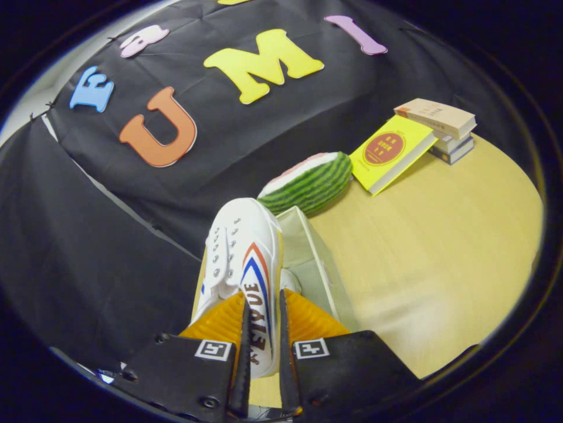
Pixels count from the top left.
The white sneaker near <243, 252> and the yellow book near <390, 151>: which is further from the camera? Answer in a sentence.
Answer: From the camera's viewpoint, the farther of the white sneaker near <243, 252> and the yellow book near <390, 151> is the yellow book.
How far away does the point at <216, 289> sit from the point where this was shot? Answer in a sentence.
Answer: The camera is separated from the point at <216, 289> by 0.138 metres.
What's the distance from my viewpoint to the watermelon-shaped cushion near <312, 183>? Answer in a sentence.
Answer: In camera coordinates, the watermelon-shaped cushion near <312, 183> has a depth of 0.427 metres.
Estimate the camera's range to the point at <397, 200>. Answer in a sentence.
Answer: The point at <397, 200> appears at a camera distance of 0.343 metres.
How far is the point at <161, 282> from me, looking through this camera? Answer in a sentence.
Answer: The camera's distance to the point at <161, 282> comes out to 0.747 metres.
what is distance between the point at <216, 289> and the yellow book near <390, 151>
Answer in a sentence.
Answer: The actual distance between the point at <216, 289> and the yellow book near <390, 151> is close to 0.500 metres.
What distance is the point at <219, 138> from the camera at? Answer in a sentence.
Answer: The point at <219, 138> sits 0.613 metres from the camera.
